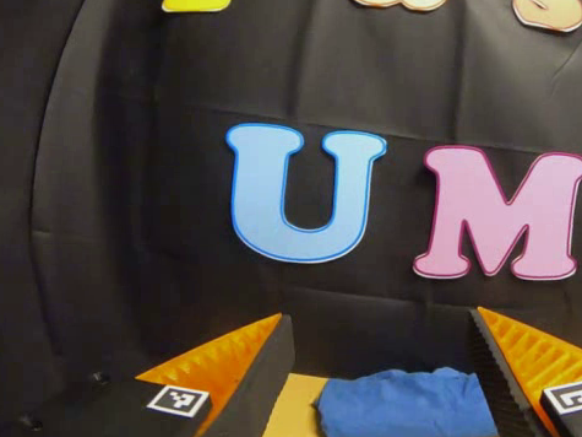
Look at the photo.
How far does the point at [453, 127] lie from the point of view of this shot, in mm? 621 millimeters
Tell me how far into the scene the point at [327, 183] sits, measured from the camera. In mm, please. 695 millimeters
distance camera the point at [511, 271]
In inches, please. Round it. 24 inches
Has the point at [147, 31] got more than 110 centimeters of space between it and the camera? nope
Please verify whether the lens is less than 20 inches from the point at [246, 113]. nope
